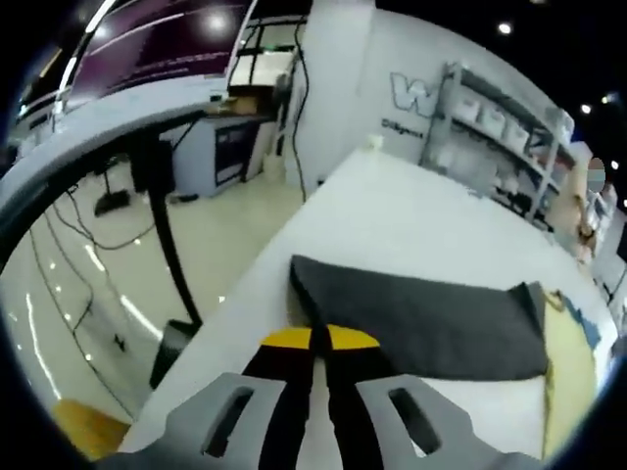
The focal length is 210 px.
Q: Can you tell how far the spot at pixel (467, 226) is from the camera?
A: 345 millimeters.
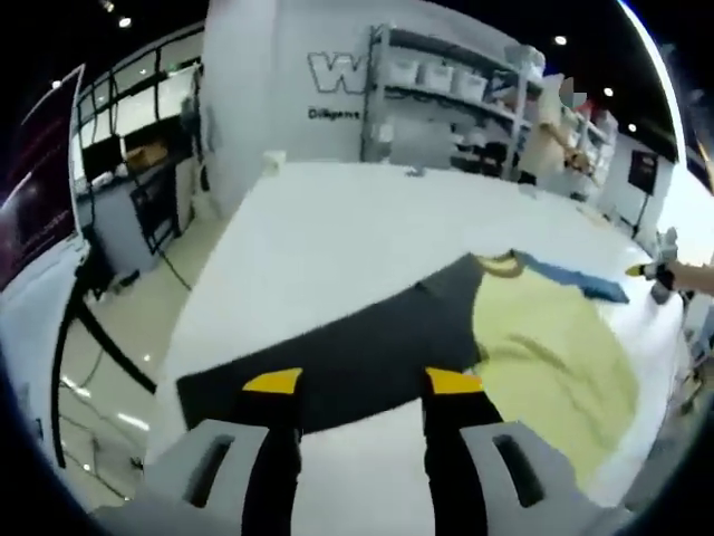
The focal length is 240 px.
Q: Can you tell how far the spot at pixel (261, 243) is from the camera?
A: 291 millimeters.
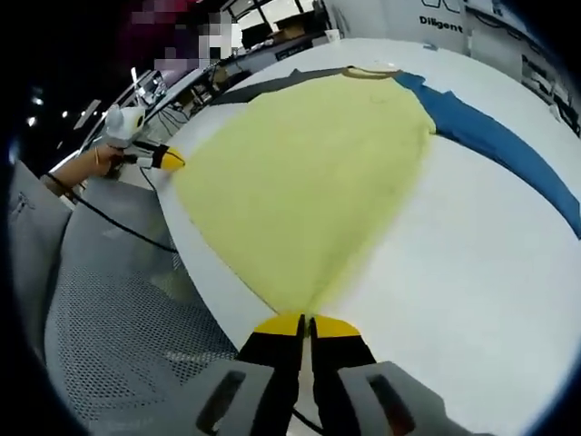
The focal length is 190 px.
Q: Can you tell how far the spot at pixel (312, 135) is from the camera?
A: 211 millimeters.
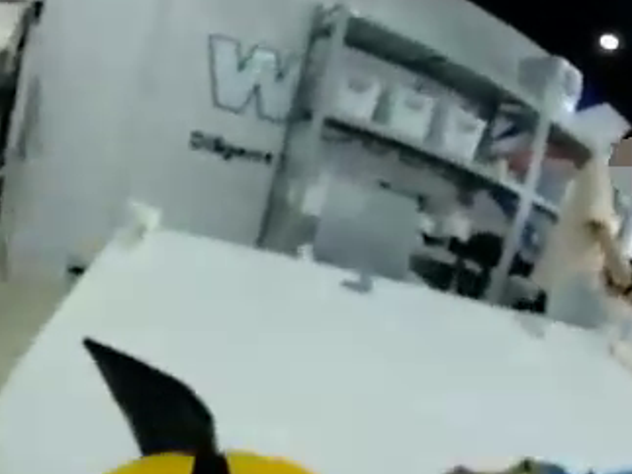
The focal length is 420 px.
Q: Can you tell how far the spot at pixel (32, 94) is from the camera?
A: 1791 millimeters.
